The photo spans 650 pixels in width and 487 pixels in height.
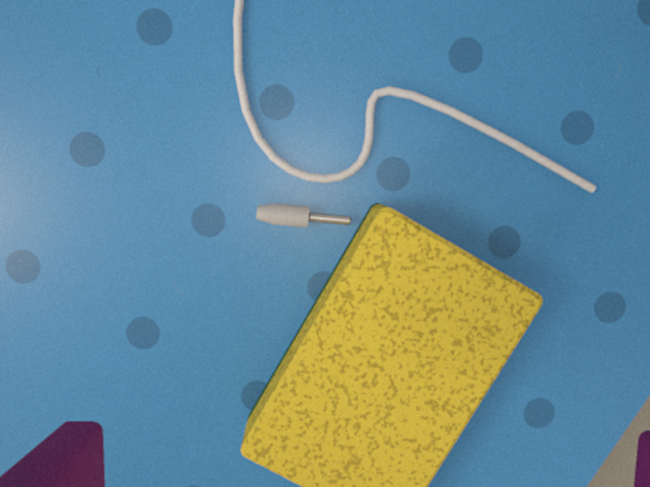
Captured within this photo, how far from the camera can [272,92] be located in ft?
0.746

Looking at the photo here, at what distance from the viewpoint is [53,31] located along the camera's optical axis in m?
0.221

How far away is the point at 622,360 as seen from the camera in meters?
0.248

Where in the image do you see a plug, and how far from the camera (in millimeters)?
(297, 215), 225 millimeters

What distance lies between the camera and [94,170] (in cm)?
22.9

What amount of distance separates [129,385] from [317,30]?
0.567 feet

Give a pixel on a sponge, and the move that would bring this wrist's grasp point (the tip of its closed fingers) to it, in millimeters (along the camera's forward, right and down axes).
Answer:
[388, 360], offset (108, 16, 3)

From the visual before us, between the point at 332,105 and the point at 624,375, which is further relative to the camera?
the point at 624,375

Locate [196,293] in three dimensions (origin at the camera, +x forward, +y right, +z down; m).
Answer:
(0.237, -0.056, 0.022)

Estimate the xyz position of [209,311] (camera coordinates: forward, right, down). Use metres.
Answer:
(0.238, -0.050, 0.030)

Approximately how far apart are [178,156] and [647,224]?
0.677 feet

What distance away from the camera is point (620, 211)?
0.239 metres

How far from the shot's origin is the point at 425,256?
20.7 cm

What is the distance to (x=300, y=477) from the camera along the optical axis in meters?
0.216

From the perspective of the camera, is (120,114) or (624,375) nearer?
(120,114)

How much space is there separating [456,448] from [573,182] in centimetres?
13.1

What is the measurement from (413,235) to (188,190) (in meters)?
0.097

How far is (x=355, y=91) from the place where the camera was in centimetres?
22.8
